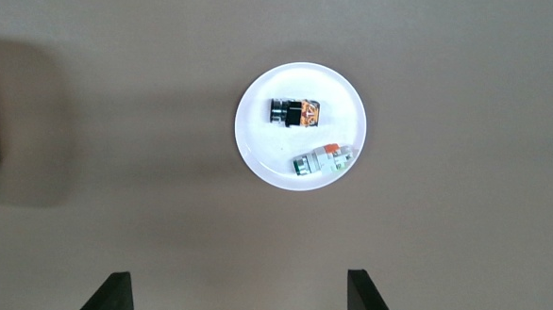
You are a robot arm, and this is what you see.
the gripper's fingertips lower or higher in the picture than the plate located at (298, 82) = lower
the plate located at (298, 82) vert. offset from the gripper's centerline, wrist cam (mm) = 106 up
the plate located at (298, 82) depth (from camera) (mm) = 513
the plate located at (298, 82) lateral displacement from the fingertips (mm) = 63 right
